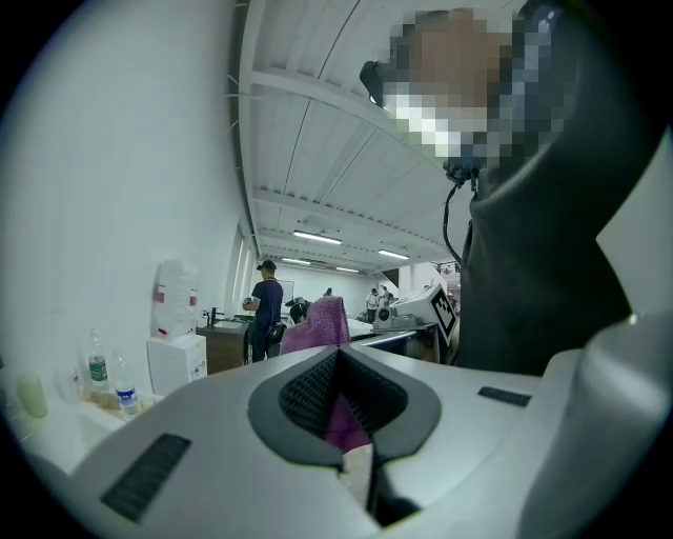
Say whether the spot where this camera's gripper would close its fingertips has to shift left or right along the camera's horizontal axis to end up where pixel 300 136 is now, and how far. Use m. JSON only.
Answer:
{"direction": "left", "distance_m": 0.432}

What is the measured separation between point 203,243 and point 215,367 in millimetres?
1263

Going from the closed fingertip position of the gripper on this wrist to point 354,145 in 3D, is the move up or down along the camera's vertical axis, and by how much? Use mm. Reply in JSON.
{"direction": "up", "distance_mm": 1475}

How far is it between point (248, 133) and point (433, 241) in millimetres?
4556

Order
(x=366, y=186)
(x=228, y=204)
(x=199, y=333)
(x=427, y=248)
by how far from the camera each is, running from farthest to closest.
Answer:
(x=427, y=248) → (x=366, y=186) → (x=228, y=204) → (x=199, y=333)

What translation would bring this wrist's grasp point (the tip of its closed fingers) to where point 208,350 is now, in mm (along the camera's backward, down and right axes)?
(-1117, 759, -1299)

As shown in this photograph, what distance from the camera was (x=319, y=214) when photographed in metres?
2.795

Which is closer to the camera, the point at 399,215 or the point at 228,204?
the point at 228,204

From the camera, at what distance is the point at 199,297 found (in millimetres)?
1278

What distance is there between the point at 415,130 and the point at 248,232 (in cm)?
380.0

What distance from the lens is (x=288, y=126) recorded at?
1.323 m

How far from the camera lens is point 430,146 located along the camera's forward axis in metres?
1.244

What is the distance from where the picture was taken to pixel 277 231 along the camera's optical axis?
4111mm

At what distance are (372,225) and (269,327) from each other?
8.913 ft

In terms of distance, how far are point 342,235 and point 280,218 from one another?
1616mm

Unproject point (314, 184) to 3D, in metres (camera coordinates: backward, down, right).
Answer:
(-2.301, -1.315, -0.361)

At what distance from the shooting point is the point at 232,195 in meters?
1.852

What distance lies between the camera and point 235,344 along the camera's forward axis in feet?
4.376

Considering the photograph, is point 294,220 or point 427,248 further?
point 427,248

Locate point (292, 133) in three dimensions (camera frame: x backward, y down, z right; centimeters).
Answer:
(-140.7, -150.0, -49.9)

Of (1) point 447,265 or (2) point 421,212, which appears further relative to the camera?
(1) point 447,265

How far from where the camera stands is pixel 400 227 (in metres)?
3.496

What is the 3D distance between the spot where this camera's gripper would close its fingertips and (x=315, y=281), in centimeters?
503.3

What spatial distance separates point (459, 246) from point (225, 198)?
557.5 centimetres

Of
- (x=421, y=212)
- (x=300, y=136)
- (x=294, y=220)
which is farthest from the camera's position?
(x=294, y=220)

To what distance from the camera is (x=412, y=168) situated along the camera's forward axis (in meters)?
1.778

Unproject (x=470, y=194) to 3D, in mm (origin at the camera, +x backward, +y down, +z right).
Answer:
(-1914, -1161, 2057)
